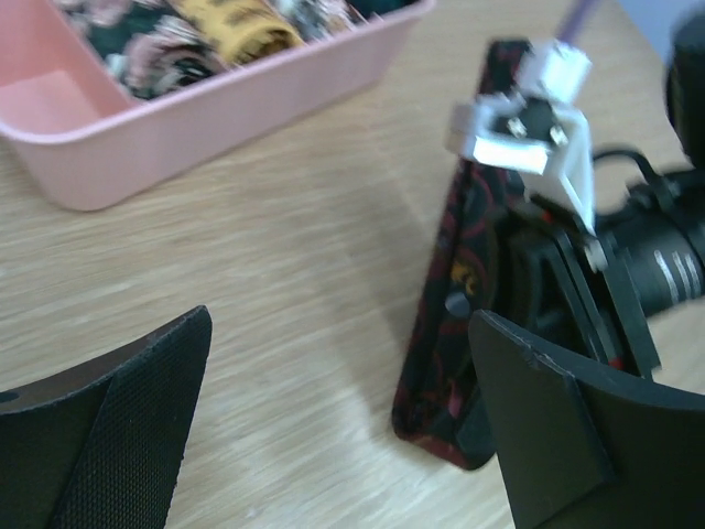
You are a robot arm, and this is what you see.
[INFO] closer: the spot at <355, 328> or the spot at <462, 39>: The spot at <355, 328>.
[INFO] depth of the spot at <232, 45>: 25 centimetres.
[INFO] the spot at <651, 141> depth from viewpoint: 50 centimetres.
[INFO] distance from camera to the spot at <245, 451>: 24 centimetres.
